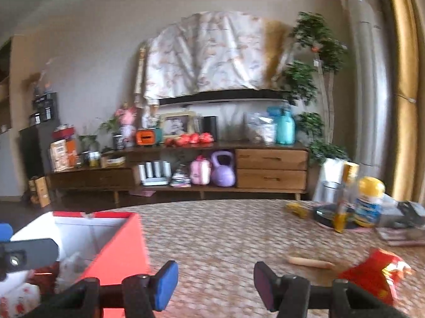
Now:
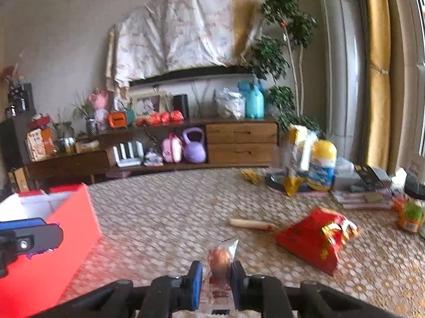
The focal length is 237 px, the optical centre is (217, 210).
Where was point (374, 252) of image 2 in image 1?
[419, 289]
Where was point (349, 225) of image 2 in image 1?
[404, 266]
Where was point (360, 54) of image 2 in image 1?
[388, 82]
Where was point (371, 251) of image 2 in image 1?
[417, 288]
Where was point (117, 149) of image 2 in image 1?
[143, 167]
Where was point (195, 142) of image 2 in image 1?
[224, 166]
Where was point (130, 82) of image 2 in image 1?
[159, 100]
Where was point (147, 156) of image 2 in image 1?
[174, 177]
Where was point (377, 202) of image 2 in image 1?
[417, 238]
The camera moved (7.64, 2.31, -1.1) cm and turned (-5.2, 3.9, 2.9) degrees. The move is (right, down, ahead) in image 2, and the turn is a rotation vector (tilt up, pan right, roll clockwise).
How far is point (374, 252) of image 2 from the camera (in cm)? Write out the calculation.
Match in image 1: (419, 289)
Lens distortion: too large to triangulate
Estimated depth ≈ 31.4 cm
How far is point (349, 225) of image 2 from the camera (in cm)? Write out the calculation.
Match in image 1: (404, 266)
Lens distortion: too large to triangulate
Estimated depth ≈ 30.5 cm
